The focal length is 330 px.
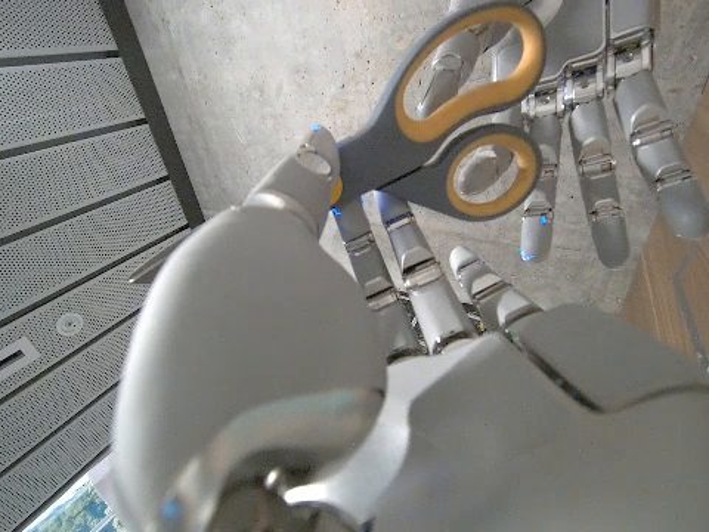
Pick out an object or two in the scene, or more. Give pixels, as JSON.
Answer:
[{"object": "scissors", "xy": [448, 126]}]

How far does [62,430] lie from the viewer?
116.0 centimetres

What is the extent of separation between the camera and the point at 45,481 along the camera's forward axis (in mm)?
1134

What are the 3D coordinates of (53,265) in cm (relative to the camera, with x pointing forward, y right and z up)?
(108.4, -97.7, 0.1)

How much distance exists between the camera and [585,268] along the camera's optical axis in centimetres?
77.4

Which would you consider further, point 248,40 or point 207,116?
point 207,116

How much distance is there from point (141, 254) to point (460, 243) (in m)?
1.19

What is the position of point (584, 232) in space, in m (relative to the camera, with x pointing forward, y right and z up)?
(0.742, 0.524, 0.069)

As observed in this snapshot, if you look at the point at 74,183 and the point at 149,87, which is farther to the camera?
the point at 149,87

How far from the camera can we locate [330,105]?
0.92 m

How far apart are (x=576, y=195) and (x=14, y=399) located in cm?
168.2

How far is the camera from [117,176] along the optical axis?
1.20 m

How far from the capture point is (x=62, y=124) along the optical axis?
1.05 metres

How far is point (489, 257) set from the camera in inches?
34.75

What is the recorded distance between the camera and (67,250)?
1106 mm

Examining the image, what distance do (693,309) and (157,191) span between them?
5.085 ft

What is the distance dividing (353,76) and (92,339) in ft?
4.01
